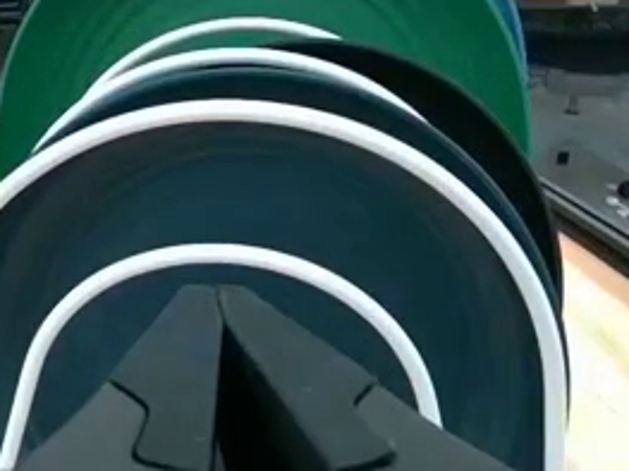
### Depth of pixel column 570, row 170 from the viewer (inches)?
About 122.7 in.

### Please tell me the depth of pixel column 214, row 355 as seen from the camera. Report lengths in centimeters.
About 7.9 cm.

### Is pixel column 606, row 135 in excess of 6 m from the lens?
No.

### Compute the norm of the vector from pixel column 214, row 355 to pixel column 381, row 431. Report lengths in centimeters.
About 2.0 cm.

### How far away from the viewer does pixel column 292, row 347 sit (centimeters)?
About 8.3 cm.

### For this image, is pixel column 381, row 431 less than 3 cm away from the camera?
No.

